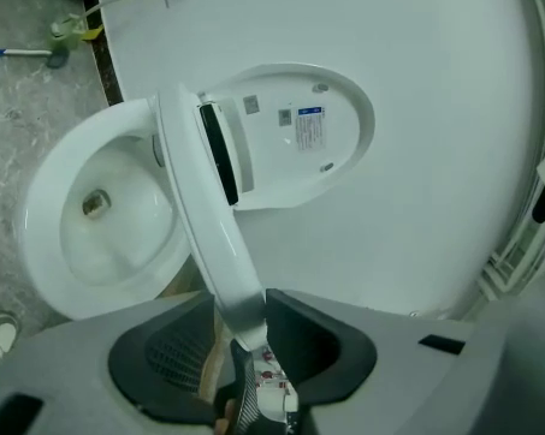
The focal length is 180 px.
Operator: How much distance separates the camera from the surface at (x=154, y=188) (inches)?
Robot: 17.3 inches
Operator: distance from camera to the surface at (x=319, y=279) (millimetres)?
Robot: 1075 millimetres
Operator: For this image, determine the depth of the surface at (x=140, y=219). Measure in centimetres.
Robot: 42.3 centimetres
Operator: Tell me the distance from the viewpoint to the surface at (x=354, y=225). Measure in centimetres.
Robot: 85.2 centimetres
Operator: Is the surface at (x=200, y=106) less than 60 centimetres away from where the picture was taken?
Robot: yes
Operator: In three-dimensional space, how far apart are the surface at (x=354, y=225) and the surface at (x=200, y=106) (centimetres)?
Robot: 80.1 centimetres
